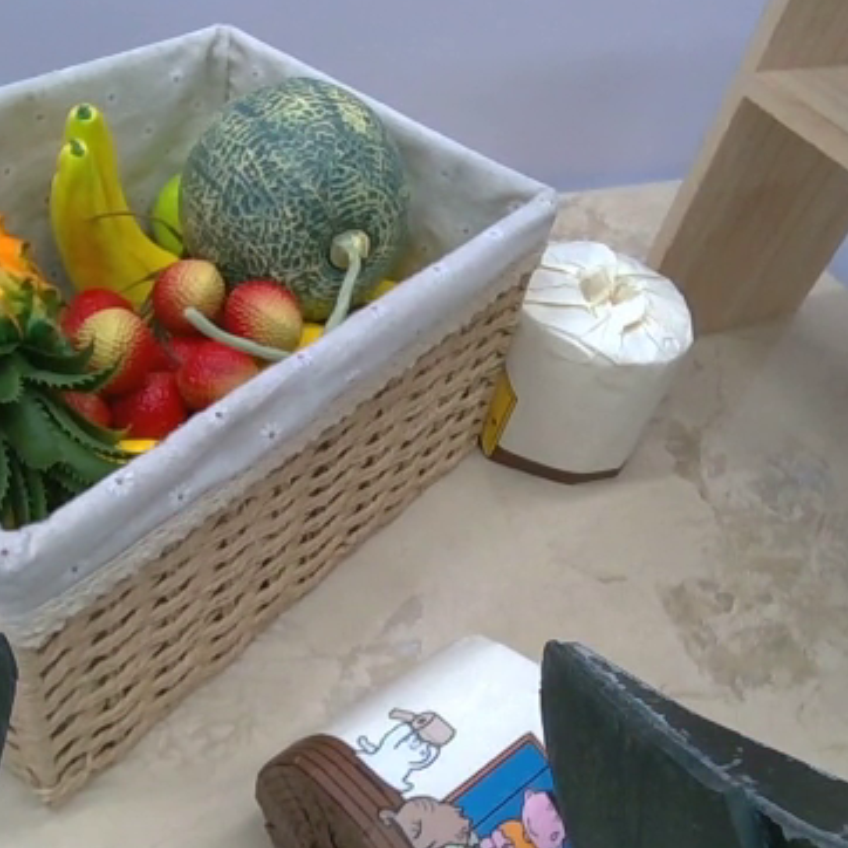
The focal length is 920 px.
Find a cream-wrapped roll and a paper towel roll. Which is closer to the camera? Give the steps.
Cream-wrapped roll: pixel (603, 340), depth ≈ 50.8 cm
Paper towel roll: pixel (415, 823), depth ≈ 32.1 cm
Comparison: 32.1 < 50.8
Closer: paper towel roll
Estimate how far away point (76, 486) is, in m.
0.33
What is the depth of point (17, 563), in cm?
28.0
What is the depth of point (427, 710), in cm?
35.5
